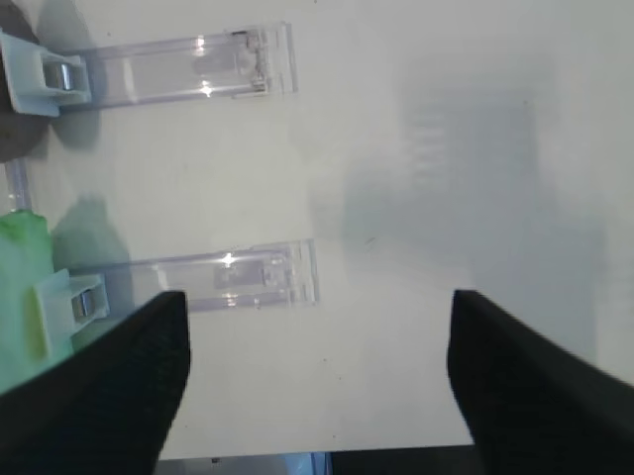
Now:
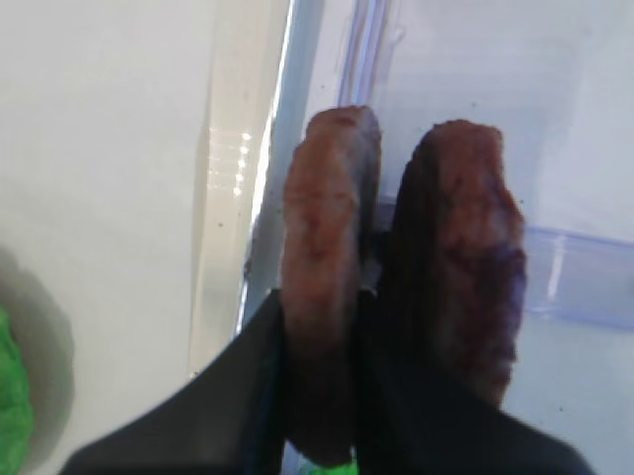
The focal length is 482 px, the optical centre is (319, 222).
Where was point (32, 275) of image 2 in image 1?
out of view
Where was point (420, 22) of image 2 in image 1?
out of view
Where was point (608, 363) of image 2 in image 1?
[199, 124]
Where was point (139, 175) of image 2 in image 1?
out of view
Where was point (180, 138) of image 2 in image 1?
out of view
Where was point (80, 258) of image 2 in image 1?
out of view
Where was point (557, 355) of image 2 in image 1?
[165, 128]
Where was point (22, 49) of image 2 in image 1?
out of view
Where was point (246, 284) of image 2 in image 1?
out of view
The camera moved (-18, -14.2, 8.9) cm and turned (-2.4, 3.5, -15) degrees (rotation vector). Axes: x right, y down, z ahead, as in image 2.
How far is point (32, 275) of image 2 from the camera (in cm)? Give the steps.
Same point in image 1: out of view, so can't triangulate
Depth by eye ≈ 18.4 cm
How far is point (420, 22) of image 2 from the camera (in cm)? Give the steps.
Same point in image 1: out of view, so can't triangulate
Depth by eye ≈ 16.8 cm
